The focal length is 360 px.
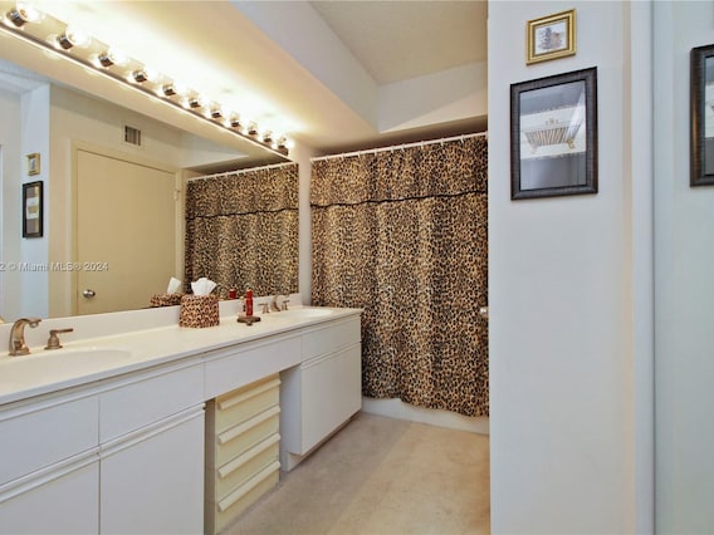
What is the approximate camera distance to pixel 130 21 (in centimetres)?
147

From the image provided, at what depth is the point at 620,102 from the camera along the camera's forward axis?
3.81ft

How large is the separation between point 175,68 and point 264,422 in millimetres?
1904

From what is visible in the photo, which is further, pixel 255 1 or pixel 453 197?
pixel 453 197

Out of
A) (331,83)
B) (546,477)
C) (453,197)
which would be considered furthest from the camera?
(453,197)

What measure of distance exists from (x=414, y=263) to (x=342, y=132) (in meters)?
1.15

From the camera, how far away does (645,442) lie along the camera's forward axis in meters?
1.12

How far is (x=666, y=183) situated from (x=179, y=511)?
6.48ft

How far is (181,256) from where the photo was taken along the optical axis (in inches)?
78.4

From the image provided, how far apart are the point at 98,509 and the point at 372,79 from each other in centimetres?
282

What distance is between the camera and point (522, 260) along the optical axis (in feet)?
4.25

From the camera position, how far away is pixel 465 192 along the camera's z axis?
2525 millimetres

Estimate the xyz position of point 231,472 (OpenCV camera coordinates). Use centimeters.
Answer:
(-58, 95, 162)

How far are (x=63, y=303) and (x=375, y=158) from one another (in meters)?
2.16

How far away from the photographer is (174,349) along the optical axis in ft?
4.26

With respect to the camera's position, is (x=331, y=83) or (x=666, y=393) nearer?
(x=666, y=393)

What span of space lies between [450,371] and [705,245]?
1.77 meters

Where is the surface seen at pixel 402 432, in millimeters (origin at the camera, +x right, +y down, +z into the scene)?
(329, 1192, 2575)

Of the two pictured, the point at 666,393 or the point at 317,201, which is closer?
the point at 666,393

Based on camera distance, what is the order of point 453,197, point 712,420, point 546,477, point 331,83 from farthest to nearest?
point 453,197
point 331,83
point 546,477
point 712,420

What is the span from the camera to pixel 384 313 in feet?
9.17

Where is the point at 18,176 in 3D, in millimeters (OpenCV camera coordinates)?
(-1303, -351, 1339)

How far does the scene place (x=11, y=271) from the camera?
4.32 ft
